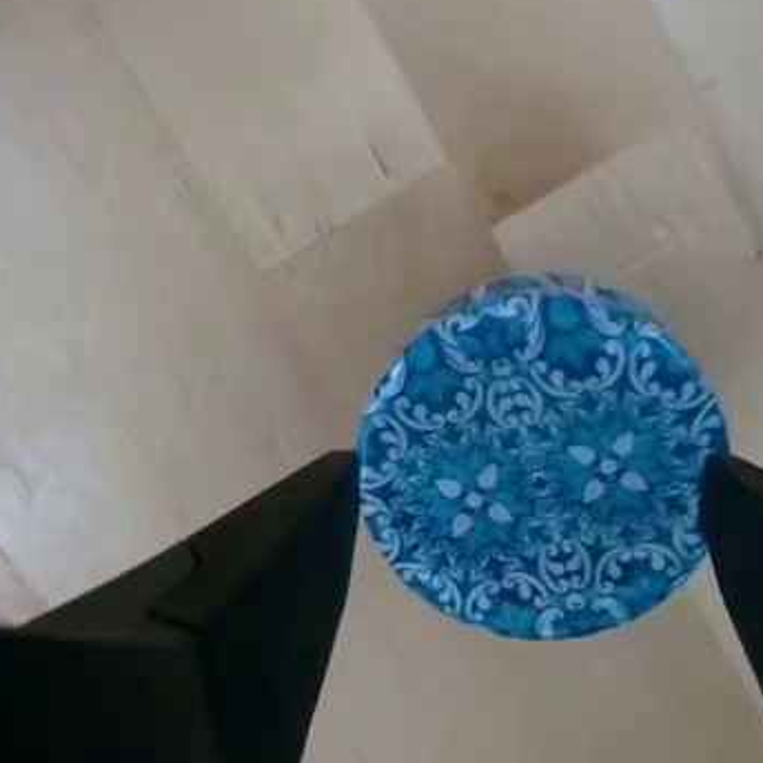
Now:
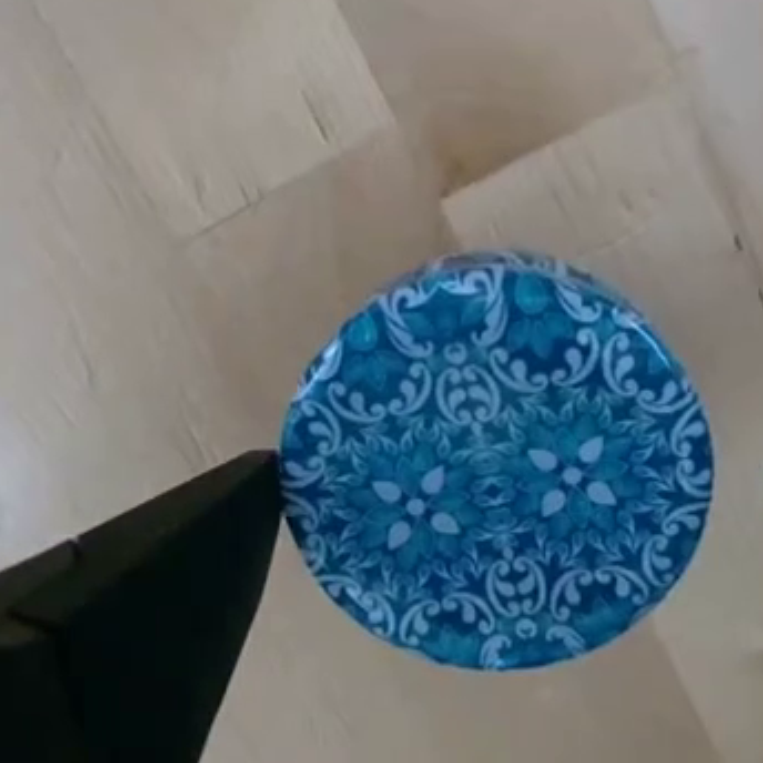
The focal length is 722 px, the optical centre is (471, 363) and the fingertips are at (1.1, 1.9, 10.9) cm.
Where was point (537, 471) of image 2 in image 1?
[578, 464]
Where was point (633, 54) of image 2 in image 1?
[657, 87]
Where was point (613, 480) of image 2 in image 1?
[643, 469]
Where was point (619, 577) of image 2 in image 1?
[654, 553]
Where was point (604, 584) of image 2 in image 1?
[641, 560]
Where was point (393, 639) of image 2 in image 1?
[460, 616]
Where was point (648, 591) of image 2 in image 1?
[681, 564]
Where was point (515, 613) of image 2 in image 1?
[565, 588]
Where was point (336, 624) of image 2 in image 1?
[410, 605]
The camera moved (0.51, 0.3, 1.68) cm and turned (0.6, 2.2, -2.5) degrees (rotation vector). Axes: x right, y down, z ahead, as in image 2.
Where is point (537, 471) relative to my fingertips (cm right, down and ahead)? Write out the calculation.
In image 1: (578, 464)
Lens distortion: small
With the camera's turn undone = (578, 464) rotated by (-0.6, -2.2, 2.5) degrees = (545, 475)
Parallax in x = 545 - 537 = 8 px, too small to triangulate
Depth ≈ 10.1 cm
Right of the camera = (x - centre x) × depth / focal length = (537 - 471) × 10.1 / 722 = 0.9 cm
Down from the camera = (y - centre y) × depth / focal length = (471 - 363) × 10.1 / 722 = 1.5 cm
Offset = (right, down, depth) - fingertips = (0.9, 1.5, 10.1) - (1.1, 1.9, 10.9) = (-0.2, -0.4, -0.8) cm
Would the fingertips close on that exact spot? yes
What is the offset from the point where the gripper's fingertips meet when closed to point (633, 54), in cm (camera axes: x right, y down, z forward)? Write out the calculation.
In image 1: (657, 87)
Lens distortion: small
With the camera's turn undone = (657, 87) rotated by (-0.6, -2.2, 2.5) degrees = (639, 106)
Parallax in y = 106 - 54 = 52 px
Pixels from centre = 106 - 363 = -257 px
Depth = (focal length × move down - pixels from centre × move ahead) / parallax = (722 × 0.3 - (-257) × 1.68) / 52 = (216.6 - (-431.76)) / 52 = 648.36 / 52 = 12.5 cm
Right of the camera = (x - centre x) × depth / focal length = (633 - 471) × 12.5 / 722 = 2.8 cm
Down from the camera = (y - centre y) × depth / focal length = (54 - 363) × 12.5 / 722 = -5.3 cm
Offset = (right, down, depth) - fingertips = (2.8, -5.3, 12.5) - (1.1, 1.9, 10.9) = (1.7, -7.2, 1.6) cm
Would the fingertips close on that exact spot? no
